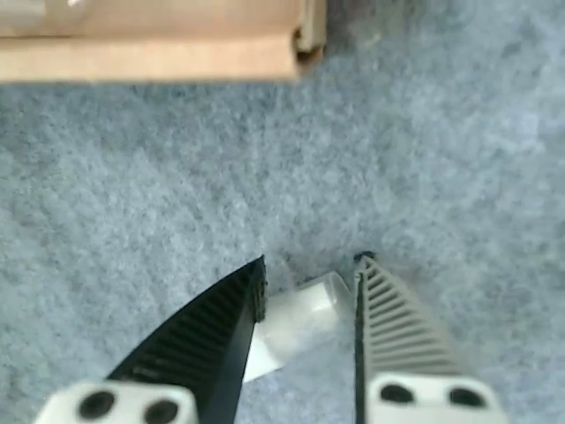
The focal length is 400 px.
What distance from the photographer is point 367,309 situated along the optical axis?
101 millimetres

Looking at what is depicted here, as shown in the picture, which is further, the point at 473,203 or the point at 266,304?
the point at 266,304

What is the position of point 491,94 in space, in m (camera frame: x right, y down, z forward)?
(0.048, -0.027, 0.093)

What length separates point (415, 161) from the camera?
0.334 ft

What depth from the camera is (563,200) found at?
0.324 feet

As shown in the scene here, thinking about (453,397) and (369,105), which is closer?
(453,397)

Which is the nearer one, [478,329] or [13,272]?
[478,329]

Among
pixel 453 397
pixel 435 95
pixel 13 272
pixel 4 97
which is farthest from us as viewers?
pixel 13 272

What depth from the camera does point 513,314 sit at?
11.3 cm

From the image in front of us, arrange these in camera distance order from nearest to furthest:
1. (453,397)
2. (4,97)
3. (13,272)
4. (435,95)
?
(453,397) < (435,95) < (4,97) < (13,272)

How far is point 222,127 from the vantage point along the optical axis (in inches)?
4.25

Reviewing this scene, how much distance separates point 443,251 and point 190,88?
3.20 inches

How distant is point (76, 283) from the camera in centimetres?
14.0

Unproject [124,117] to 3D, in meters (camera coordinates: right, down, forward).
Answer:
(-0.044, -0.027, 0.112)

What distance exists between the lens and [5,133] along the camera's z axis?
0.122 m

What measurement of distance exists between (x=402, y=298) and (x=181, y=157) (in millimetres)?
71

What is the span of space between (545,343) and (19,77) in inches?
5.59

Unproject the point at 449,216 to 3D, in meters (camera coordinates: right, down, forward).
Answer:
(0.044, 0.001, 0.106)

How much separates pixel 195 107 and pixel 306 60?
51mm

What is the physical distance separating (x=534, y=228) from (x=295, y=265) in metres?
0.065

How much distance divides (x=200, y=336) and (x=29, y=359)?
0.362 feet

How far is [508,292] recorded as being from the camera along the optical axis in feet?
0.364

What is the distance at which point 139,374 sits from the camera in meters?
0.083
